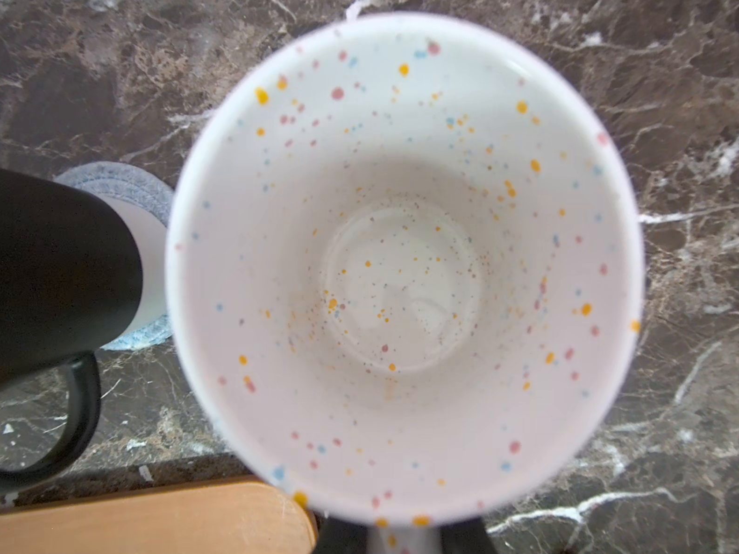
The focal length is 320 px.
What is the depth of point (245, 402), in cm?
6.1
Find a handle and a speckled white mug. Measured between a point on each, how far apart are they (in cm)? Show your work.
Handle: at (83, 399), depth: about 14.8 cm
Speckled white mug: at (404, 253), depth: about 14.0 cm
Offset in the image plane: about 16.4 cm
Depth offset = 14.8 - 14.0 = 0.8 cm
Total distance = sqrt(offset in the image plane^2 + depth offset^2) = sqrt(16.4^2 + 0.8^2) = 16.4 cm
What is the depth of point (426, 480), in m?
0.064
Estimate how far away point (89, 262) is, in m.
0.125
